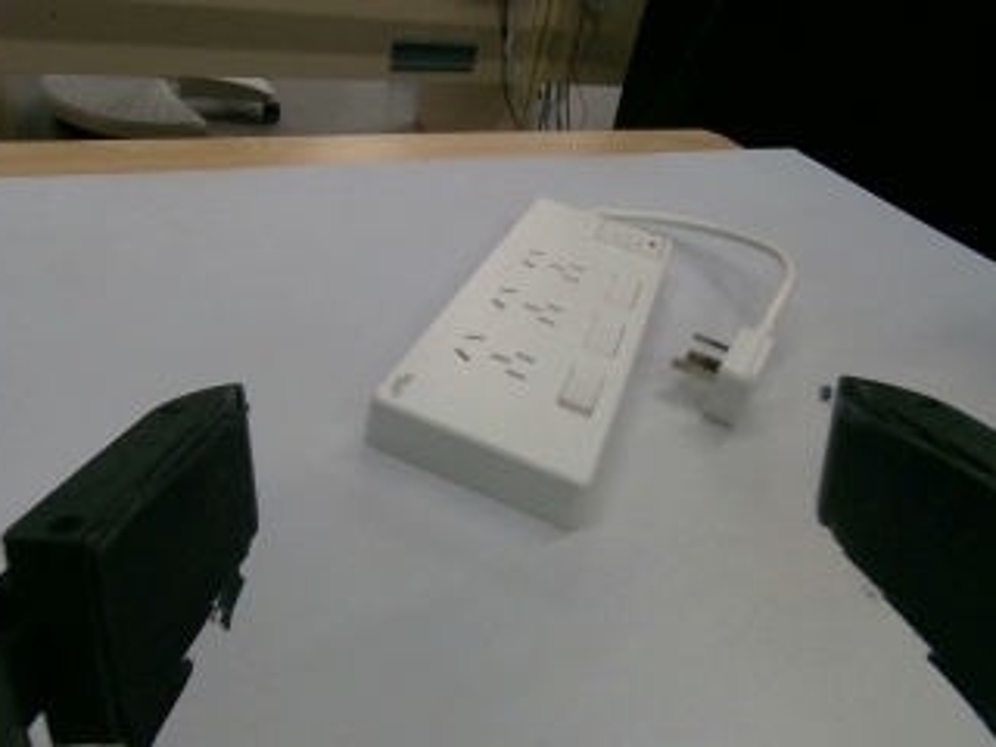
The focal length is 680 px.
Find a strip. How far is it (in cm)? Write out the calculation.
Location: (515, 353)
Endpoints: (433, 322), (622, 385)
Apparent span = √((622 - 433)² + (385 - 322)²) = 199 px
Real span ≈ 8.4 cm
Distance = focal length × real span / apparent span = 680 × 8.4 / 199 = 28.7 cm
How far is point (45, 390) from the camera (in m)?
0.255
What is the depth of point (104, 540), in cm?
6.0
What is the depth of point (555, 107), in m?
1.675
